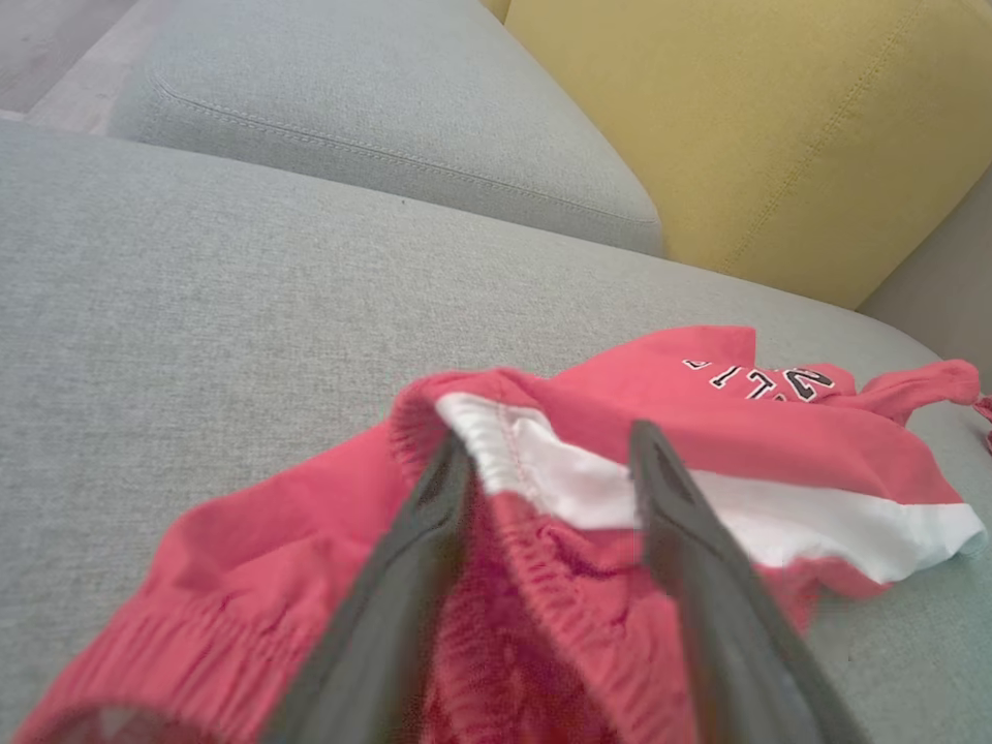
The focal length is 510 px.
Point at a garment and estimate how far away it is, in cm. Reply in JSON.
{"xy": [286, 533], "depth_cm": 11.0}
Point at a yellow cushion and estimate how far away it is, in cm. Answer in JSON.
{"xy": [805, 117], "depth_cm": 51.9}
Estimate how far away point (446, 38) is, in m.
0.660
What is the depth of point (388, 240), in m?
0.259
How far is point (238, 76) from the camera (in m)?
0.398
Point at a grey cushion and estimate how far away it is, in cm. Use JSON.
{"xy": [382, 94], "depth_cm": 46.2}
